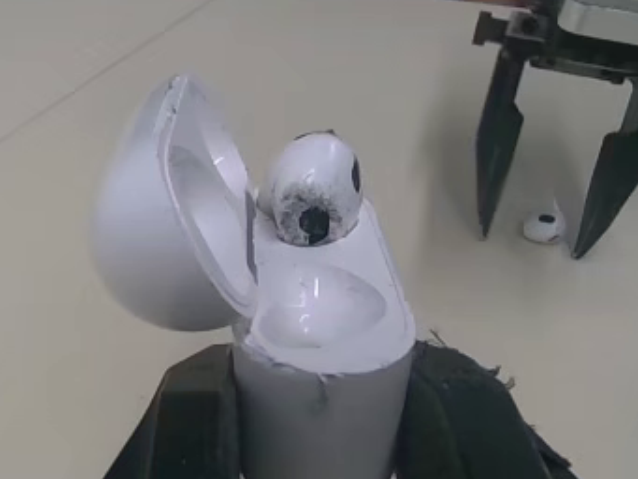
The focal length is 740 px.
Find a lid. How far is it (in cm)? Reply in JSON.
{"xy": [173, 206], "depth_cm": 7.5}
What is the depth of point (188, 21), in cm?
51.7
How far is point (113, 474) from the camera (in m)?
0.07
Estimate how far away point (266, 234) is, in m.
0.09
